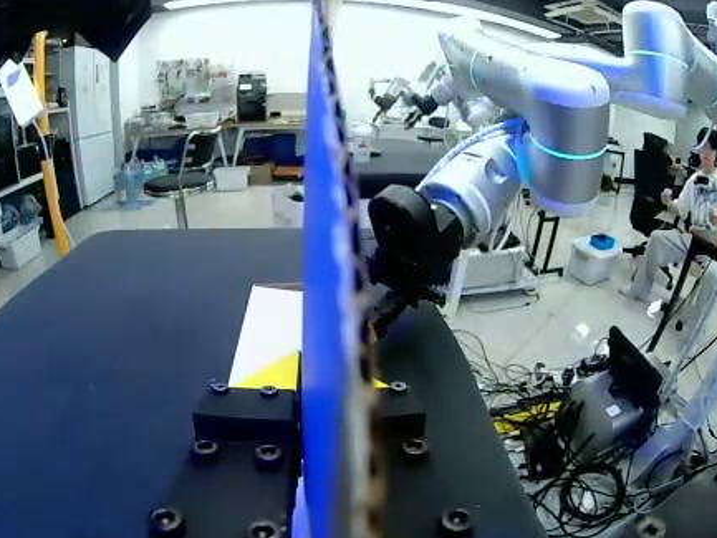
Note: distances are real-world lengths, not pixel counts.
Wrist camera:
What distance is there between the point at (x=421, y=9) and the point at (x=166, y=343)? Answer in a sentence.

In the real scene, the point at (x=421, y=9) and the point at (x=166, y=343) are separated by 5.33 m, point to point.

How much farther from the viewer is the point at (x=274, y=131) than the point at (x=42, y=255)? Answer in a sentence.

The front-to-back separation from the point at (x=42, y=255) back to the point at (x=274, y=131) is 2.12 m.

Quick sanity check: the point at (x=166, y=343) more than 0.16 m out from the camera? (yes/no)

yes

Camera distance of the point at (x=408, y=12)? Answer in a sentence.

From where the picture was taken, the point at (x=408, y=12) is about 3.95 m away.

closer to camera: the point at (x=522, y=321) or the point at (x=421, y=9)? Answer in a sentence.

Of the point at (x=522, y=321) and the point at (x=421, y=9), the lower depth value goes to the point at (x=522, y=321).

